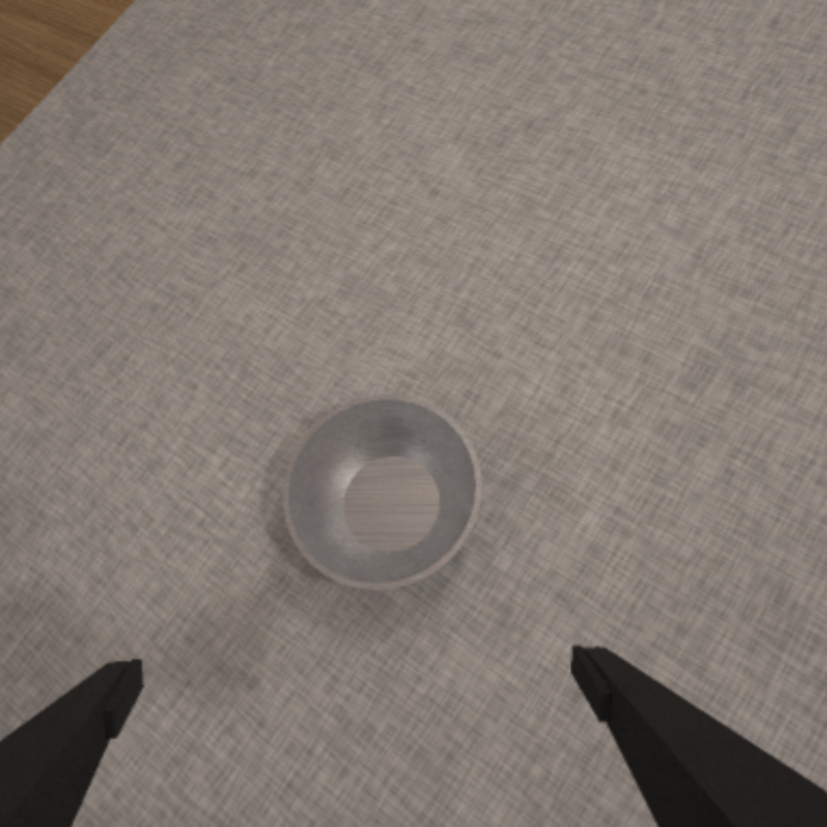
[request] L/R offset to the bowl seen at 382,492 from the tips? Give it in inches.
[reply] 0.6 in right
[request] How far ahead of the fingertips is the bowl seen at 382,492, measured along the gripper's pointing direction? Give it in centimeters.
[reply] 23.1 cm
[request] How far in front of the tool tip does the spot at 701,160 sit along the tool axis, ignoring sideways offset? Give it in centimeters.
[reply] 30.0 cm
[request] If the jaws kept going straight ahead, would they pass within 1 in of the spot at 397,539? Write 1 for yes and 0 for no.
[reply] 0
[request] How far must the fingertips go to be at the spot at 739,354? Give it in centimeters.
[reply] 31.3 cm
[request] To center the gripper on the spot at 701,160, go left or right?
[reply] right
